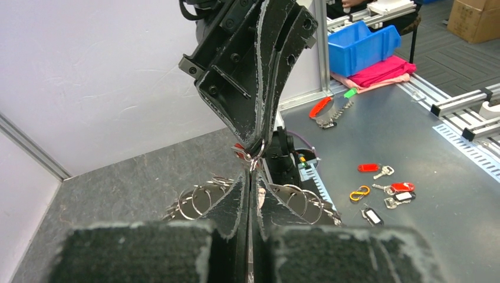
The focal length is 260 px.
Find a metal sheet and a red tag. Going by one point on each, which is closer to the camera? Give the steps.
Metal sheet: pixel (384, 134), depth ≈ 70.6 cm
Red tag: pixel (365, 167), depth ≈ 63.5 cm
Comparison: 63.5 < 70.6
Answer: red tag
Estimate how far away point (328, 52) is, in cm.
83.2
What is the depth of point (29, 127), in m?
0.813
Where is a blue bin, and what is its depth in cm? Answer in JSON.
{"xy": [359, 47], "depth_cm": 82.9}
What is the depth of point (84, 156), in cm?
91.8
